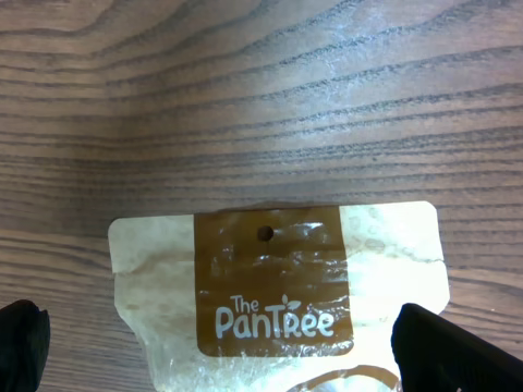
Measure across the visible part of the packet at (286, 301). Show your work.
Physical span ~ 15.9 cm
Edges: (117, 310), (448, 293)
Apparent span = sqrt((448 - 117)**2 + (310 - 293)**2) = 331 px
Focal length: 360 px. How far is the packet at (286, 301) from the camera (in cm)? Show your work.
Depth = focal length * physical span / apparent span = 360 * 15.9 / 331 = 17.3 cm
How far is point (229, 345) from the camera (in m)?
0.162
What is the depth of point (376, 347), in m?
0.159
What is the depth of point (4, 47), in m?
0.160
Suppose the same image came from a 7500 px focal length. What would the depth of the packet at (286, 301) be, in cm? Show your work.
Depth = focal length * physical span / apparent span = 7500 * 15.9 / 331 = 360.3 cm
